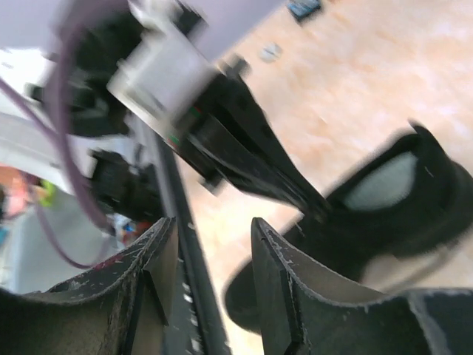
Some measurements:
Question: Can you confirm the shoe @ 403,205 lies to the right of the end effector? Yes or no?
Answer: Yes

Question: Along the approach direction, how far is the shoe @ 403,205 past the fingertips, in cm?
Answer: 7.8 cm

